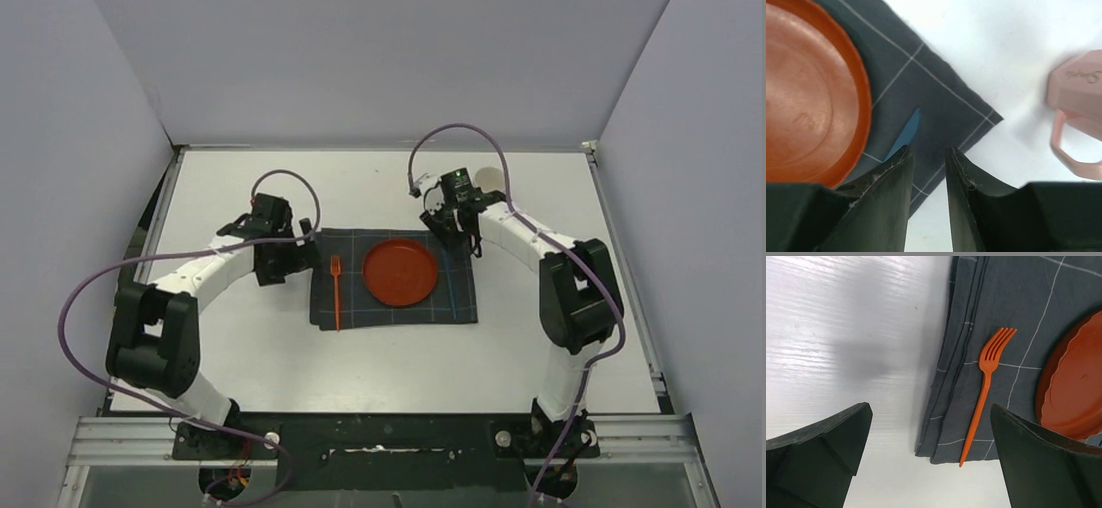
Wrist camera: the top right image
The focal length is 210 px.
Lateral offset direction of the plate at column 808, row 94 relative to the TCP: left or right?
Left.
How much does the wrist need to advance for the fingertips to be even with the plate at column 808, row 94?
4.4 cm.
